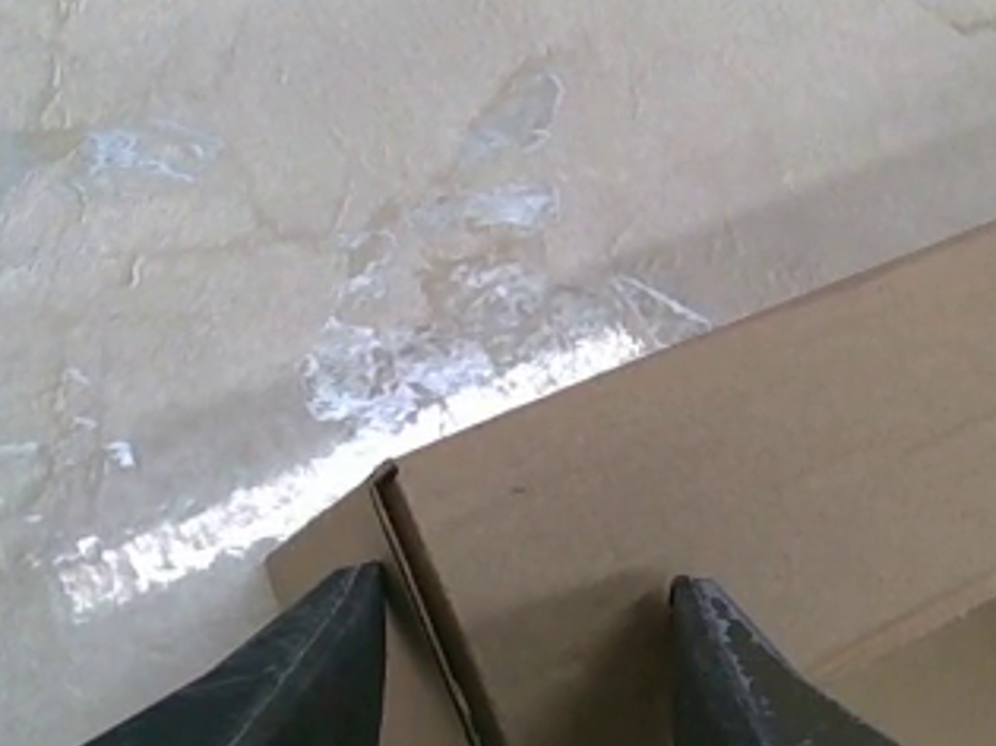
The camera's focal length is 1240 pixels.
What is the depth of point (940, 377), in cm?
17.3
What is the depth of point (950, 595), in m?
0.166
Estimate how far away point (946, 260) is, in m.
0.178
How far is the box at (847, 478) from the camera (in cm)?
16.5
